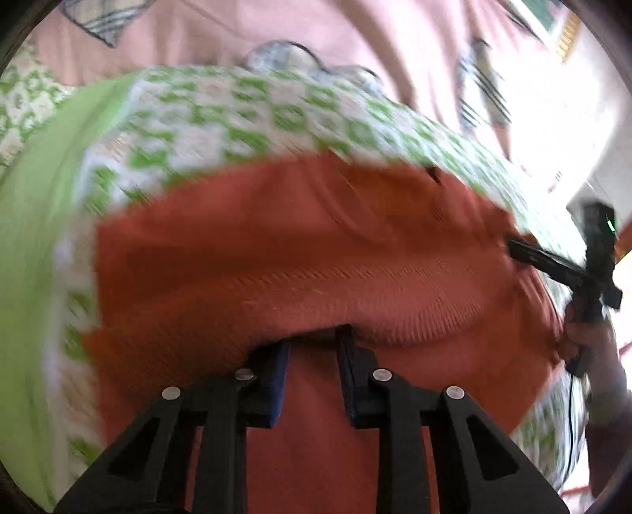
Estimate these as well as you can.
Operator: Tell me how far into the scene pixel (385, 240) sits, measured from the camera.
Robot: about 7.3 in
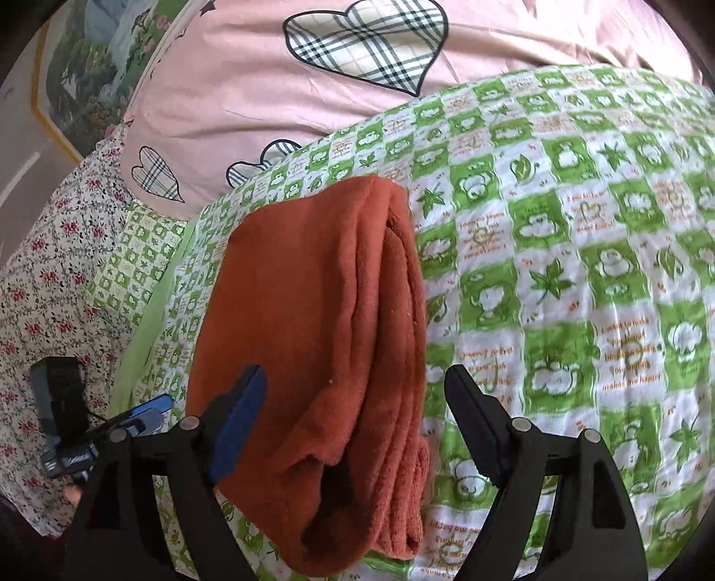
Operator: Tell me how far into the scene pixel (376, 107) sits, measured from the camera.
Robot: about 12.8 in
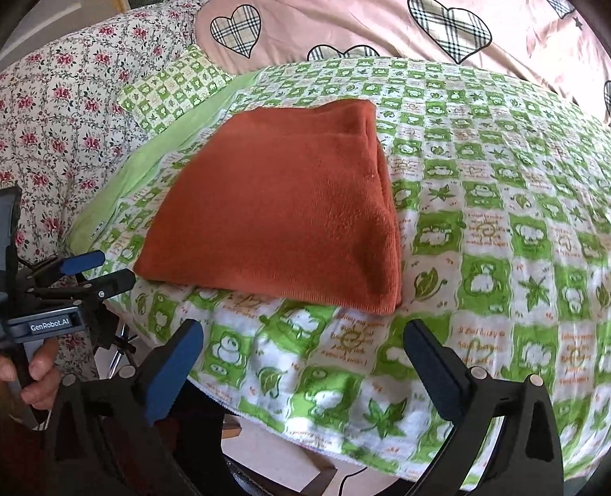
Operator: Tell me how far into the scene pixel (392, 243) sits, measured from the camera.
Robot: about 5.8 in
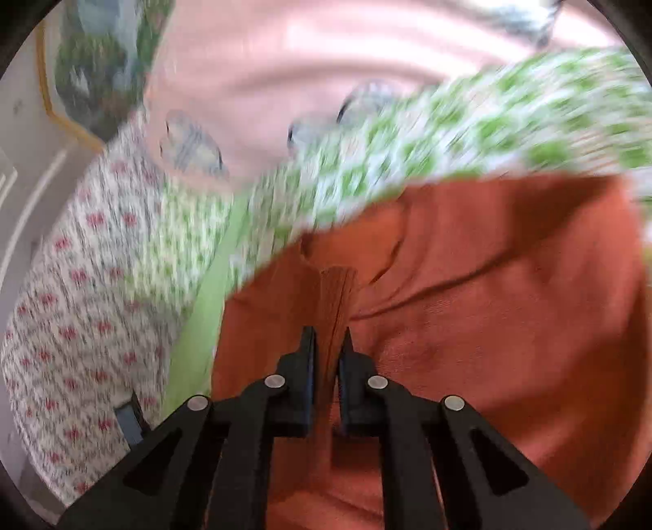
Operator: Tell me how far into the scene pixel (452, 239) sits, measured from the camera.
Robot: about 6.2 in
